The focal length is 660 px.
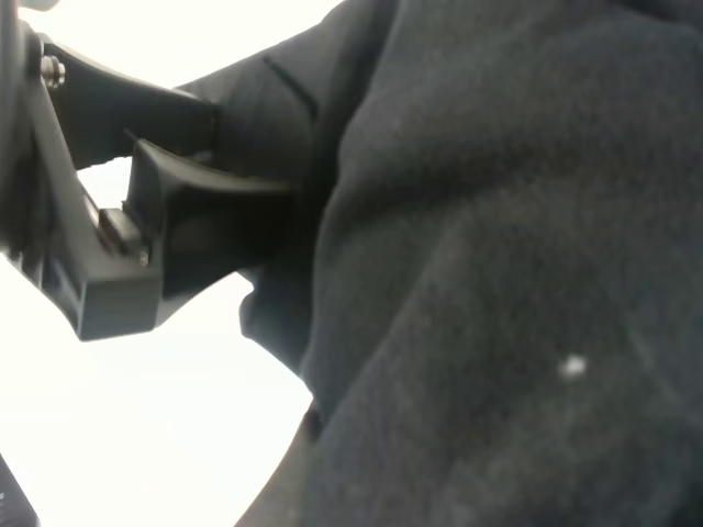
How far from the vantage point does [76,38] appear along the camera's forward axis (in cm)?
37.5

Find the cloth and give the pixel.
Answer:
(493,275)

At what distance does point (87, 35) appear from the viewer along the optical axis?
1.200ft

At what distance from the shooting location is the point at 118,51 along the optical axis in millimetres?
347
